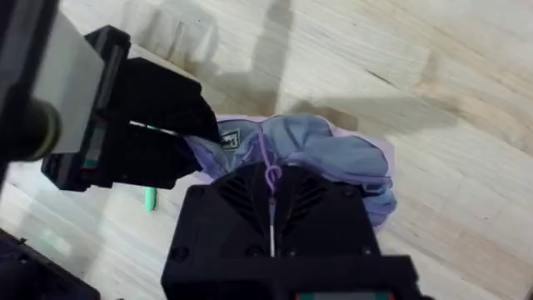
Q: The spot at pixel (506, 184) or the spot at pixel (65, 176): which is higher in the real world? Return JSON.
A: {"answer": "spot at pixel (65, 176)"}
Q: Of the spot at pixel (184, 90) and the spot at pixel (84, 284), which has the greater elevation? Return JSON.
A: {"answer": "spot at pixel (184, 90)"}
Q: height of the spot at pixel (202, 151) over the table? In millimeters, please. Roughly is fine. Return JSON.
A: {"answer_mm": 88}
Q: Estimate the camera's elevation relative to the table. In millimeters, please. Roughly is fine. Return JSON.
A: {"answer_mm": 327}
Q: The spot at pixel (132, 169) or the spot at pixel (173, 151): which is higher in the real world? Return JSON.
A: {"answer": "spot at pixel (132, 169)"}
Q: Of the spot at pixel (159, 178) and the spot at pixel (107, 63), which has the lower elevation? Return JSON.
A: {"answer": "spot at pixel (159, 178)"}
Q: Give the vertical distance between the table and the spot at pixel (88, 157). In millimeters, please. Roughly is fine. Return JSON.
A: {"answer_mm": 163}
